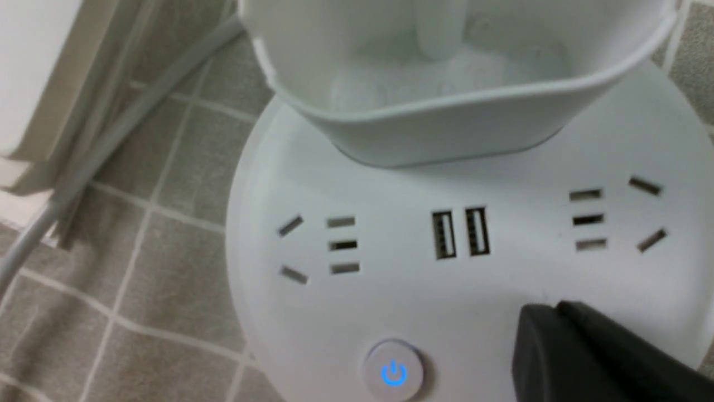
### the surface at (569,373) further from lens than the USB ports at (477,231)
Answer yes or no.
No

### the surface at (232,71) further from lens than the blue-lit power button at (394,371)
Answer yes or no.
Yes

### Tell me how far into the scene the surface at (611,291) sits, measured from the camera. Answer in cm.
12.8 centimeters

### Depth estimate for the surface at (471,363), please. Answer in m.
0.131 meters

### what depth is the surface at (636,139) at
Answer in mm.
130 millimeters

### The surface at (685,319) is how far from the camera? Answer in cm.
12.7 centimeters

